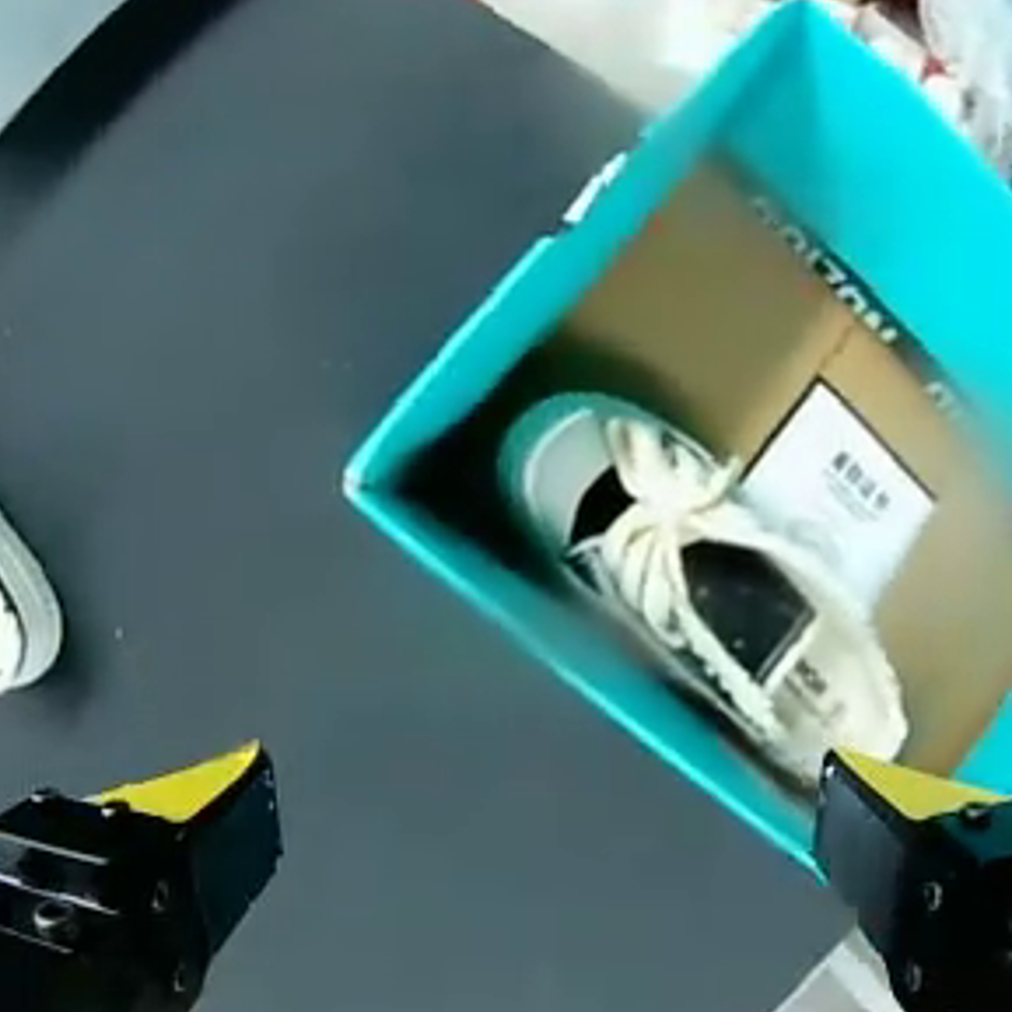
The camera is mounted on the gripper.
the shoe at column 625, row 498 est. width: 8 cm
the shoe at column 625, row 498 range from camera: 34 cm
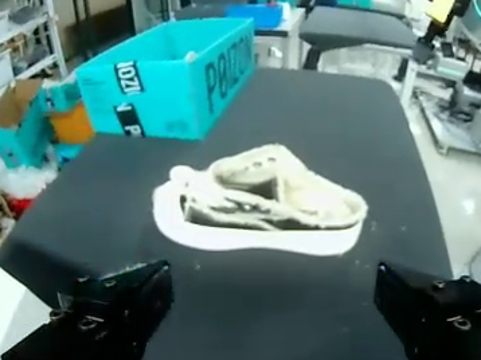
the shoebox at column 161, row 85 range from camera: 45 cm
